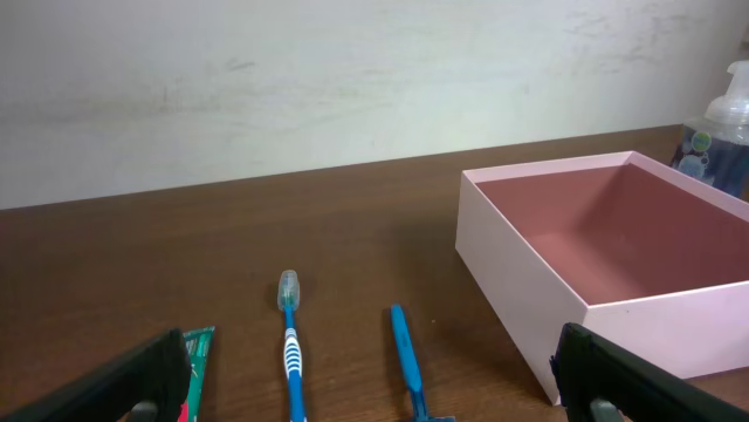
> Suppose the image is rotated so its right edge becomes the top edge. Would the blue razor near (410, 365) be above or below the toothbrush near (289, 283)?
Above
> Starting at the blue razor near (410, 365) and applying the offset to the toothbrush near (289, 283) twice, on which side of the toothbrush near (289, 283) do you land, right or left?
Left
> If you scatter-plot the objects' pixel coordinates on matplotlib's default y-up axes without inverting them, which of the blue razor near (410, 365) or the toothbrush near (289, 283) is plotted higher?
The blue razor
